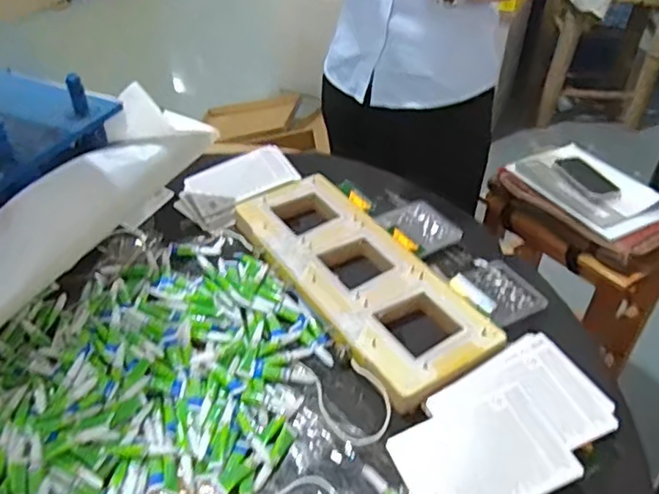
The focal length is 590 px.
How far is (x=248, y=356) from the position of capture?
2.406ft

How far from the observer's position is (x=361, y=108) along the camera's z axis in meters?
1.208

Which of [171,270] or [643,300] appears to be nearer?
[171,270]

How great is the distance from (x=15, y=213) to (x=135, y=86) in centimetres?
24.8

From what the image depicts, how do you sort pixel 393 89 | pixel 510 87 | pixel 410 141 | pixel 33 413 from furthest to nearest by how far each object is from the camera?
pixel 510 87 > pixel 410 141 > pixel 393 89 > pixel 33 413

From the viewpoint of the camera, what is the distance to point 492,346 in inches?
28.72

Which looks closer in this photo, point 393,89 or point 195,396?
point 195,396

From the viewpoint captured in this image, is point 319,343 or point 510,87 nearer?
point 319,343

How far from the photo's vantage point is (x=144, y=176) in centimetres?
79.8

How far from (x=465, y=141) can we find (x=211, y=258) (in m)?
0.585

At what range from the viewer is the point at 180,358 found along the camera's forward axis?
70.7cm

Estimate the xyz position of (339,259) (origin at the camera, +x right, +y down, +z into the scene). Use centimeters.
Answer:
(1.3, 1.8, 86.2)

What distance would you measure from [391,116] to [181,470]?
31.70 inches

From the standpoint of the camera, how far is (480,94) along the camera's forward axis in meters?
1.119

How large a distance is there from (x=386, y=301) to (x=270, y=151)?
39.2 centimetres

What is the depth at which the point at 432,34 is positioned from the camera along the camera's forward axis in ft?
3.343

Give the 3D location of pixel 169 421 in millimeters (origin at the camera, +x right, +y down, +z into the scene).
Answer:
(-182, 198, 656)

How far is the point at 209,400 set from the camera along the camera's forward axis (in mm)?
679

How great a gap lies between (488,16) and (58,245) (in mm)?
802

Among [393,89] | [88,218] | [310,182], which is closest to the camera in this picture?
[88,218]

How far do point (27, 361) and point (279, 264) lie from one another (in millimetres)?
357

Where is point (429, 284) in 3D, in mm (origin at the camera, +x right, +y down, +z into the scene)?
(136, 51, 808)

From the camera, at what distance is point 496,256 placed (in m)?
0.912
